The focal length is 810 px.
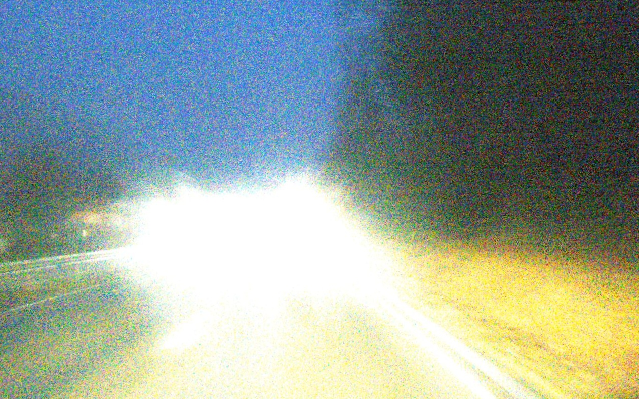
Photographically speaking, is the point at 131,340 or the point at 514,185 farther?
the point at 514,185

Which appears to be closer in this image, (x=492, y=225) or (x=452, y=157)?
(x=492, y=225)

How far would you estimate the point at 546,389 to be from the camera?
7.44 meters

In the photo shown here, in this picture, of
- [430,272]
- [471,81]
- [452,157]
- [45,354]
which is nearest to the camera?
[45,354]

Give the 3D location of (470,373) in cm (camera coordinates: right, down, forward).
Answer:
(164, 180, 875)

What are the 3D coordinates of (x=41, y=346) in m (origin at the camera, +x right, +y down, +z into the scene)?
(-3.55, 1.80, 10.34)

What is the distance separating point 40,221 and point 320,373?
50.0m

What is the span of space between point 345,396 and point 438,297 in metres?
10.0

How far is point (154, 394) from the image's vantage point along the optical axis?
7.42 m

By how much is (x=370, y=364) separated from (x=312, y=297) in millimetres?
9053

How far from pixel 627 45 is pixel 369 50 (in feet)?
34.3

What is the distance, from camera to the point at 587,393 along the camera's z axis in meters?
7.14

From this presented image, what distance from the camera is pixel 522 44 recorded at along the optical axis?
22.4 meters

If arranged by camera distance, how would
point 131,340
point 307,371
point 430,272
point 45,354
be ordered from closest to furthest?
point 307,371
point 45,354
point 131,340
point 430,272

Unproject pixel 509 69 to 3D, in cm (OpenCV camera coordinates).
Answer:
(566, -368, 2419)

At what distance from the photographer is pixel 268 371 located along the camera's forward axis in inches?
346

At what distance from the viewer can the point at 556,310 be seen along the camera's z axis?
480 inches

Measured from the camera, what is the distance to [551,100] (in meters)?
21.6

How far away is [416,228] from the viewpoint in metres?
48.7

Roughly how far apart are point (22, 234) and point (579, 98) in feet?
143

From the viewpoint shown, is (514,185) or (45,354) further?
(514,185)

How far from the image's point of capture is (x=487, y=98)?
28.3 m

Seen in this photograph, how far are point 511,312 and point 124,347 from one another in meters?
6.66
